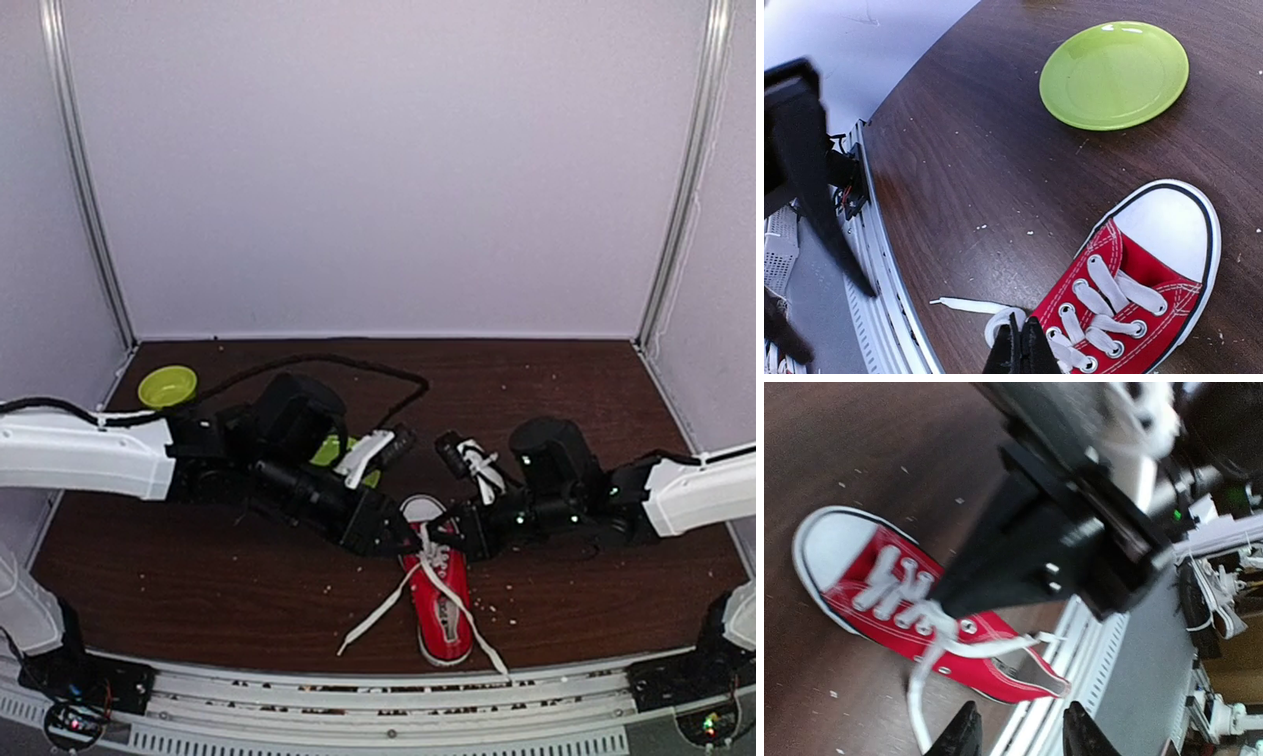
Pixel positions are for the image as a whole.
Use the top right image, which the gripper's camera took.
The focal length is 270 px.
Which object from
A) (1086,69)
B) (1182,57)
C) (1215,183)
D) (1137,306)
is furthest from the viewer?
(1086,69)

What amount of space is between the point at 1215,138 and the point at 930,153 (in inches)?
12.84

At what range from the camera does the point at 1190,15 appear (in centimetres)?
21.6

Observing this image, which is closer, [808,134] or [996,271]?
[808,134]

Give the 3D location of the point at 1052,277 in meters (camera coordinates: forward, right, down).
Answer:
(0.195, 0.027, 0.071)

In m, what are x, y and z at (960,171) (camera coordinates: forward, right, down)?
(0.296, -0.064, -0.016)

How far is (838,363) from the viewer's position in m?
0.280

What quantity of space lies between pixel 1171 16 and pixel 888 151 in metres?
0.468

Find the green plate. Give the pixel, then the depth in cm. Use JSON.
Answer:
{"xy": [1115, 74], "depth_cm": 23.2}

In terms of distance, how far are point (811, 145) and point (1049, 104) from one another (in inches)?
8.12

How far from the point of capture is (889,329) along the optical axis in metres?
0.257

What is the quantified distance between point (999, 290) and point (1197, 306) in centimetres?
15.4

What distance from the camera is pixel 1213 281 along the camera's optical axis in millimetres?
112

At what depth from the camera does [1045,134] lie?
254 millimetres

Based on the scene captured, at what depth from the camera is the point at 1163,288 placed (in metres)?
0.116

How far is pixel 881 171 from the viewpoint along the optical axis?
40.6 centimetres

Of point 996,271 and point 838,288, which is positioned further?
point 838,288

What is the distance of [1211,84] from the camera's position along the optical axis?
0.592 ft
